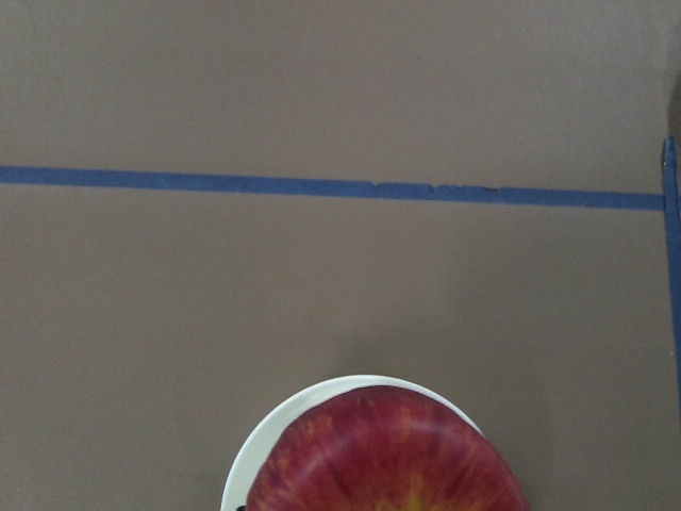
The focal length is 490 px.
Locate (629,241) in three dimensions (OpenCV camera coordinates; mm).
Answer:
(160, -9, 274)

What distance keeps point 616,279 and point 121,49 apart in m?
0.31

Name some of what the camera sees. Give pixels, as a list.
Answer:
- apple [388,457]

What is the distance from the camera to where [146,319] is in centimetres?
26.1

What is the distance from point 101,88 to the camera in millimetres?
280

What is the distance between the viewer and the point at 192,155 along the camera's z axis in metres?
0.28

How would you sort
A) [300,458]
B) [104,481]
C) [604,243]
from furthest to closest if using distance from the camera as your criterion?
[604,243] > [104,481] > [300,458]

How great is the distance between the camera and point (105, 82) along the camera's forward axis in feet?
0.92

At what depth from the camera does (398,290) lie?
267 millimetres

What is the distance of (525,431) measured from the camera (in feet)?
0.84

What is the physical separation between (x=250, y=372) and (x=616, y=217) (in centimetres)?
21.8

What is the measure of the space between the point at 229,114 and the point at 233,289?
9.9 centimetres

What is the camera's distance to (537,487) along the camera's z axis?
25.0 cm

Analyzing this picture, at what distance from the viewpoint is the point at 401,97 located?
0.932 feet

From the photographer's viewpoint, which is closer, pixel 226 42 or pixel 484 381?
pixel 484 381

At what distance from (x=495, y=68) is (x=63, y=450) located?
1.030 feet

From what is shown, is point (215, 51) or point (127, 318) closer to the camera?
point (127, 318)

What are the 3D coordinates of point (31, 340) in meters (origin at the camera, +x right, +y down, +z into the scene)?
(-0.162, 0.043, 0.259)
